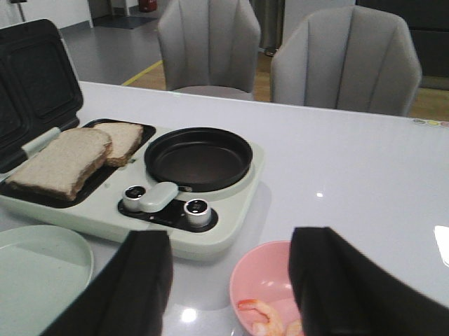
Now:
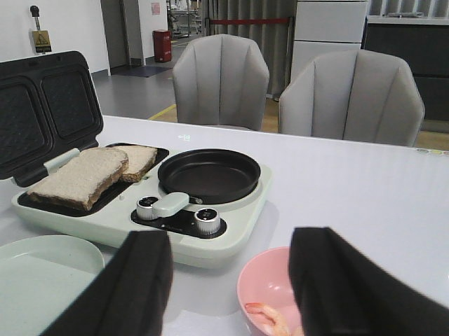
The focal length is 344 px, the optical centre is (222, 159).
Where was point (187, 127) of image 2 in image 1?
[175, 96]
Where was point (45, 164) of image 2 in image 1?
[24, 147]
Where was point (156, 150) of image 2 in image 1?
[142, 127]
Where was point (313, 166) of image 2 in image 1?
[307, 140]
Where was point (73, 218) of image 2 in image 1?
[57, 210]
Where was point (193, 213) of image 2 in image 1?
[182, 203]
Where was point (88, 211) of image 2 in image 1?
[72, 201]
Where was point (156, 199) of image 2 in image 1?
[143, 190]
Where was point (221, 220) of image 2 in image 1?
[212, 210]
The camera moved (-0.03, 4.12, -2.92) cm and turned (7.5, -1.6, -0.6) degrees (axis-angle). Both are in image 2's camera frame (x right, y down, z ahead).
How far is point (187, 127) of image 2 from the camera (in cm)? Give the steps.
Match in image 1: (175, 96)
Lens distortion: small
Corrected for the turn = (175, 96) rotated by (-7.5, 1.6, 0.6) degrees = (186, 141)
Parallax in y = 141 - 127 = 14 px
Pixels from centre = 141 - 159 = -18 px
Depth = (focal length · move down - pixels from centre · move ahead) / parallax = (344 · 4.12 - (-18) · (-2.92)) / 14 = (1417.28 - 52.56) / 14 = 1364.72 / 14 = 97.5 cm
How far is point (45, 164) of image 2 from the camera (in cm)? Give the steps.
Match in image 1: (24, 147)
Lens distortion: small
Corrected for the turn = (24, 147) rotated by (-7.5, 1.6, 0.6) degrees = (36, 190)
Parallax in y = 190 - 164 = 26 px
Pixels from centre = 190 - 159 = 31 px
Depth = (focal length · move down - pixels from centre · move ahead) / parallax = (344 · 4.12 - 31 · (-2.92)) / 26 = (1417.28 - (-90.52)) / 26 = 1507.8 / 26 = 58.0 cm
